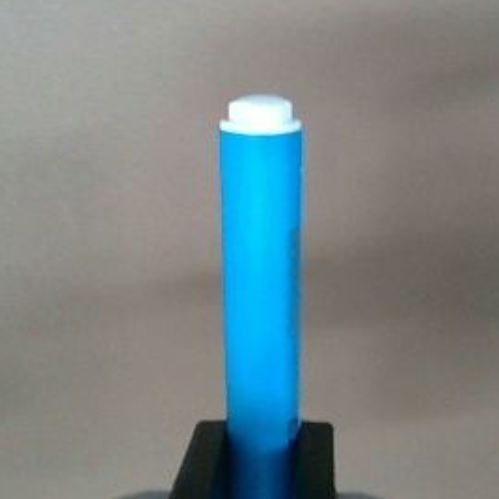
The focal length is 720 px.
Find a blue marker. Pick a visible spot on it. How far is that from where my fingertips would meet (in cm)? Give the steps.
Where the fingertips would meet: at (268, 466), depth ≈ 16.4 cm
Blue marker: at (259, 134), depth ≈ 12.6 cm
Ahead = object depth − fingertip depth = 12.6 − 16.4 = -3.8 cm
Right of the fingertips ≈ 0.1 cm
Down from the fingertips ≈ -7.2 cm
Distance = √(ahead² + right² + down²) = √((-3.8)² + 0.1² + (-7.2)²) = 8.1 cm
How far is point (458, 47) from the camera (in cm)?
24.6
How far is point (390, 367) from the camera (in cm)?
28.4
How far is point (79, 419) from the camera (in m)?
0.289
